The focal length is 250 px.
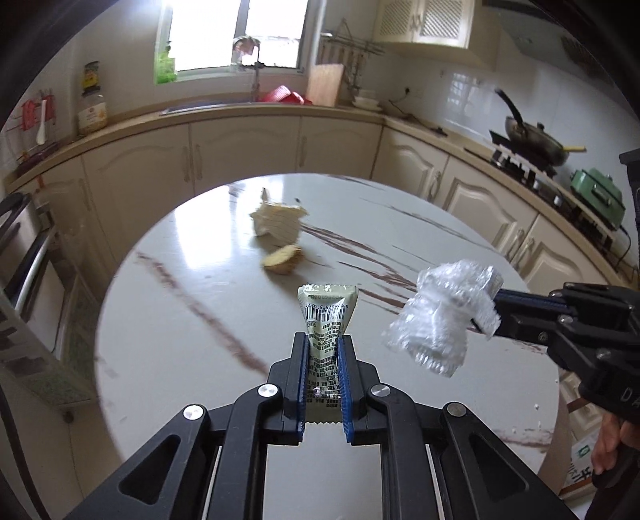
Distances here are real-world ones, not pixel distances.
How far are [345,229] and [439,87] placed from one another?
170.5 centimetres

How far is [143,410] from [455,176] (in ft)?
3.582

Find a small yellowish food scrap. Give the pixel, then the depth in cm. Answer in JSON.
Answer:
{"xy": [282, 260], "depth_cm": 29.0}

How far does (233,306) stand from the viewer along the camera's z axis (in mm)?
254

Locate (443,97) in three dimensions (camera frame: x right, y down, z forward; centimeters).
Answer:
(81.5, -122.6, 128.3)

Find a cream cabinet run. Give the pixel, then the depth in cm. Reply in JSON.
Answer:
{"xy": [239, 147], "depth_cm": 86.2}

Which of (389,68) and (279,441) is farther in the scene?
(389,68)

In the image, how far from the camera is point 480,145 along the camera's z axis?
1.149 m

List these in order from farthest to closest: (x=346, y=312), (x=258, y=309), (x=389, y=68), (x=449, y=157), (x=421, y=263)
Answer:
(x=389, y=68) → (x=449, y=157) → (x=421, y=263) → (x=258, y=309) → (x=346, y=312)

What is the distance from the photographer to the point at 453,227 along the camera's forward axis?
1.549 ft

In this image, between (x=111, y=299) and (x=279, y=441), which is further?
(x=111, y=299)

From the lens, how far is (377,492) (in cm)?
13.9

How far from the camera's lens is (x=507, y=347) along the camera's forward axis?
0.847 ft

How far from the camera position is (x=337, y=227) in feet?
1.281

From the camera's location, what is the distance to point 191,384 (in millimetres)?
184

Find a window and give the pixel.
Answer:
(234, 32)

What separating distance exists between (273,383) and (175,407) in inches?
5.83

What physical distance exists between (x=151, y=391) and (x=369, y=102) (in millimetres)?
1754

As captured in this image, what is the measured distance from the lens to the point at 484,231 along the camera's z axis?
0.802 meters

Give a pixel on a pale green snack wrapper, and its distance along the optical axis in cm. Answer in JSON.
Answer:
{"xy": [326, 315], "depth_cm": 12.2}

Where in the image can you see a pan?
[532,140]

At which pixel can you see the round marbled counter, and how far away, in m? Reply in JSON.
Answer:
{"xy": [168, 320], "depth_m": 0.226}

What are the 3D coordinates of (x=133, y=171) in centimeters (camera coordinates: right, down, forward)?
(-70.2, -39.4, 69.7)
